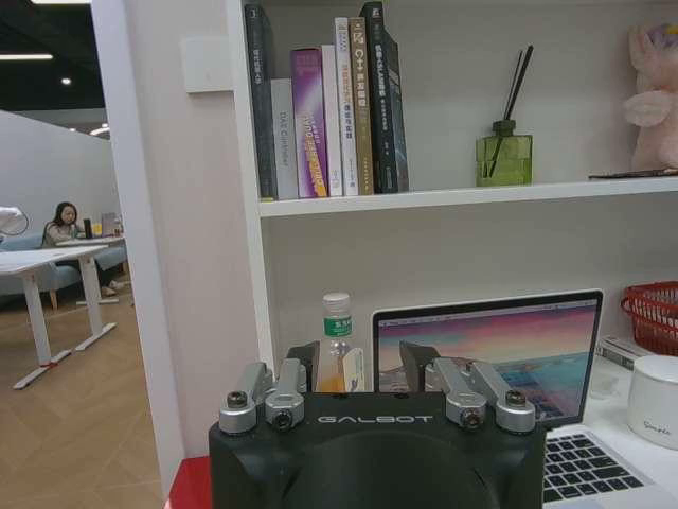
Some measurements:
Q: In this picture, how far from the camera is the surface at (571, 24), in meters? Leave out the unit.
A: 0.775
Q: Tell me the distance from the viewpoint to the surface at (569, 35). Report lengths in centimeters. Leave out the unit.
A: 77.8
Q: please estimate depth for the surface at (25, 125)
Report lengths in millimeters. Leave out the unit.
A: 4695
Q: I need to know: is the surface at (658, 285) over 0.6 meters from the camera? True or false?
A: true
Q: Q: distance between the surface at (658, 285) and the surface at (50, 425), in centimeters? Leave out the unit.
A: 262.4
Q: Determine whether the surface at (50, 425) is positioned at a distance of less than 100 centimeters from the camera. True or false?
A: false
